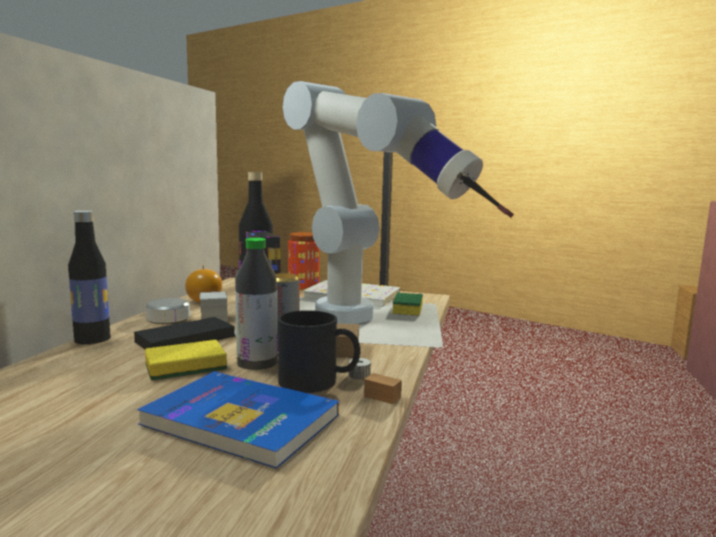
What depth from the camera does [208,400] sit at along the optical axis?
2.204ft

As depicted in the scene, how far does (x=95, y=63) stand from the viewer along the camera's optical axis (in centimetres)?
100.7

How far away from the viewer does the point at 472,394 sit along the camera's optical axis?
2.668 m

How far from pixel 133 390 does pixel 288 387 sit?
217 millimetres

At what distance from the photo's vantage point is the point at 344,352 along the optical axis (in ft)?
2.918

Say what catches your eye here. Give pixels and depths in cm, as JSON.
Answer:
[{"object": "gear", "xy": [361, 370], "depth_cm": 79.7}, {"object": "mug", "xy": [311, 350], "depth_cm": 73.7}, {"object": "bottle", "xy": [256, 310], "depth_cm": 81.1}]

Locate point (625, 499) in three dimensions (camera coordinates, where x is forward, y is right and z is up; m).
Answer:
(1.831, 0.928, -0.804)

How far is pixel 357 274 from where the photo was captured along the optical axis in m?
1.087

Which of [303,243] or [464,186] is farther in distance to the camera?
[303,243]

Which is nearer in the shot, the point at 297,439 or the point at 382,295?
the point at 297,439

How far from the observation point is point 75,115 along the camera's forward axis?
96.9cm

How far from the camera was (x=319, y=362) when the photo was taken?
74.5 cm

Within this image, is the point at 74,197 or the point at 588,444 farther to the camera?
the point at 588,444

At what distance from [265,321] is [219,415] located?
0.211 meters

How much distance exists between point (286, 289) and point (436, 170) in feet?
1.019

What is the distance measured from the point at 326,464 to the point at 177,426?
186 millimetres

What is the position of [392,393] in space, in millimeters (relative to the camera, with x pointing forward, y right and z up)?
(716, 47, -170)

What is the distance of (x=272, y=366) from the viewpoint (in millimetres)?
844
